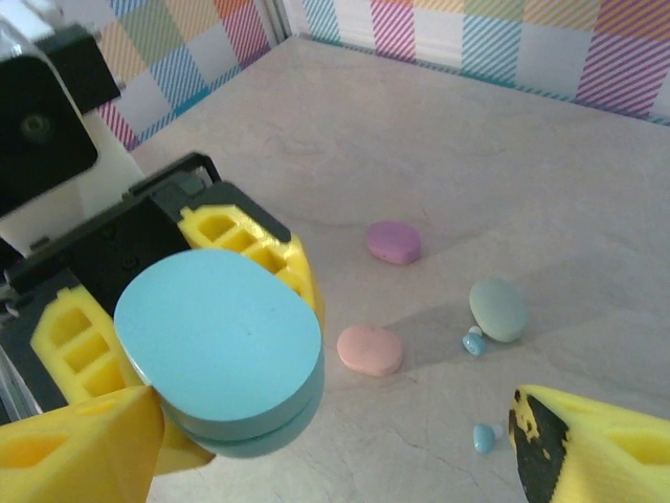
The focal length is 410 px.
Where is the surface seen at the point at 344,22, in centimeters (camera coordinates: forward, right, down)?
(74.7, 2.7, -42.1)

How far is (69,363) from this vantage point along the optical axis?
0.364 feet

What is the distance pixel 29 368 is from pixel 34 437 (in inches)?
1.93

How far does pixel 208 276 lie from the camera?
0.371ft

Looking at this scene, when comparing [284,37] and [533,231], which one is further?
[284,37]

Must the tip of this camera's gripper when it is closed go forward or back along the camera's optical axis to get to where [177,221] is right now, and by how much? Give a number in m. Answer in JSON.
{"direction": "forward", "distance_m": 0.047}

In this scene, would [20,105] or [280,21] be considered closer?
[20,105]

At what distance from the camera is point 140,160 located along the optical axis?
689mm

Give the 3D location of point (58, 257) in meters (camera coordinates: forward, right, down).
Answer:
(0.135, -0.090, 0.001)

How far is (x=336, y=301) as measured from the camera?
17.22 inches

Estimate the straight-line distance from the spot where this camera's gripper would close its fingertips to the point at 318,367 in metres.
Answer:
0.01

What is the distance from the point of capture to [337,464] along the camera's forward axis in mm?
342

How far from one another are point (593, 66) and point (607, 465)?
597 mm

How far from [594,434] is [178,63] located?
2.838 feet

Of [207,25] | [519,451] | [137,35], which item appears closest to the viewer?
[519,451]

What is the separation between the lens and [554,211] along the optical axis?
1.449 feet

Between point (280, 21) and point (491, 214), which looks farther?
point (280, 21)

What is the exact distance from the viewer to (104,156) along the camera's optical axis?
0.494 feet

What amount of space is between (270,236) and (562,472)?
0.325 feet

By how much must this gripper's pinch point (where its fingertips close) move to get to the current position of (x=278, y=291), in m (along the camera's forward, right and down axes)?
(0.016, -0.015, -0.025)

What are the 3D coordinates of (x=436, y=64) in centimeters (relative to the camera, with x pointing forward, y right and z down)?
(67.0, 17.4, -30.9)

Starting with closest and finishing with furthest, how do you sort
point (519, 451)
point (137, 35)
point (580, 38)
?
point (519, 451), point (580, 38), point (137, 35)

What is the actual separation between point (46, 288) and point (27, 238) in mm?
30

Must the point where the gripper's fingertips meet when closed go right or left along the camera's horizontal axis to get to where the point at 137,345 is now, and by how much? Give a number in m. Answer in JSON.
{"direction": "left", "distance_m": 0.048}

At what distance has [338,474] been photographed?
33.7 centimetres

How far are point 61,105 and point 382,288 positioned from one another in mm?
355

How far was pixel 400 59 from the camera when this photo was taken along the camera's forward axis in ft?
2.35
